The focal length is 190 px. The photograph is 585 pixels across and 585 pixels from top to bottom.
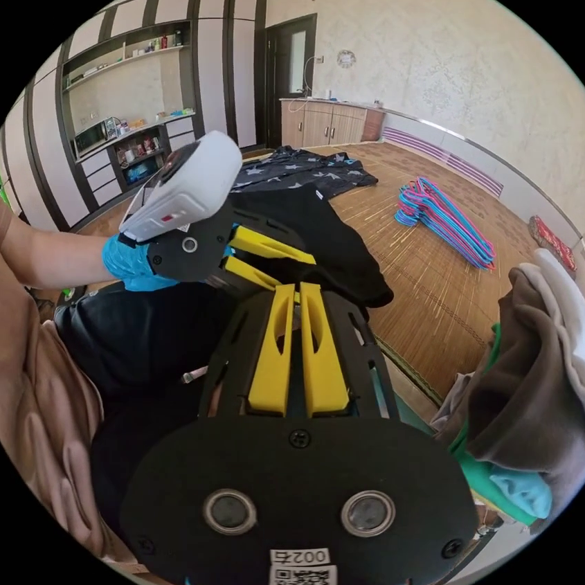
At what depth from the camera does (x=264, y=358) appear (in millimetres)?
74

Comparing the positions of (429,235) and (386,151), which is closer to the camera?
(429,235)

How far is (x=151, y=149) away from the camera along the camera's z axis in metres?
1.650

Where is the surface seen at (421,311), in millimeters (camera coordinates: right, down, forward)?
(216, 32, 283)

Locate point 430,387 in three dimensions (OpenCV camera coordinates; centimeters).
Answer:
(19.2, 13.4, 21.1)

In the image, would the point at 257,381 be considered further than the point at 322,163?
No

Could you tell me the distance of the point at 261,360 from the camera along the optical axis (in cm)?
7.3

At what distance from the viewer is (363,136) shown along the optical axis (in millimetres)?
1162

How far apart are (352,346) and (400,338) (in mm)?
225

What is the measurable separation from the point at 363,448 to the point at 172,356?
23.5 cm

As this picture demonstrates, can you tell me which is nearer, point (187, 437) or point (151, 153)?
point (187, 437)

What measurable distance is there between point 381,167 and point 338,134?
2.913 feet

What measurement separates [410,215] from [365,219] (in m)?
0.121

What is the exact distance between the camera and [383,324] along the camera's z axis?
267mm

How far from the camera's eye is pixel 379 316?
0.275 metres

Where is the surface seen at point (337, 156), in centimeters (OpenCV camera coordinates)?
(19.7, -60.4, 72.7)

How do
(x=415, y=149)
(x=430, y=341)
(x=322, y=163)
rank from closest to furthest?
(x=430, y=341) < (x=322, y=163) < (x=415, y=149)

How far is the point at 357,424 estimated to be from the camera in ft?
0.154

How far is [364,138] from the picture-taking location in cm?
118.5

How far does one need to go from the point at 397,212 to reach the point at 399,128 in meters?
1.441

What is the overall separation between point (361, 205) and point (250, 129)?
274.5 cm

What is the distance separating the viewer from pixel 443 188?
26.97 inches

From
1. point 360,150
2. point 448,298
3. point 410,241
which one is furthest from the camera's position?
point 360,150
